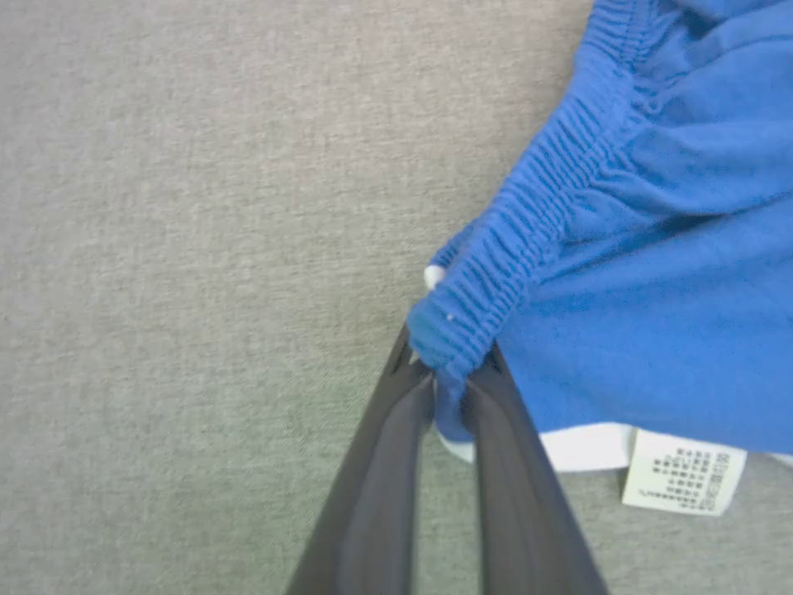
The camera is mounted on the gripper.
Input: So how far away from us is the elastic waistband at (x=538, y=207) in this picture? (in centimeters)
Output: 11.4
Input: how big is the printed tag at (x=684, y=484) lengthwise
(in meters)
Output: 0.030
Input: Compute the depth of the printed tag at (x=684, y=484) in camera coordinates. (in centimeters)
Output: 11.0
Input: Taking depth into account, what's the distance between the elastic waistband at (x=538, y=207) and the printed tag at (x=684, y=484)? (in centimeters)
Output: 8.8
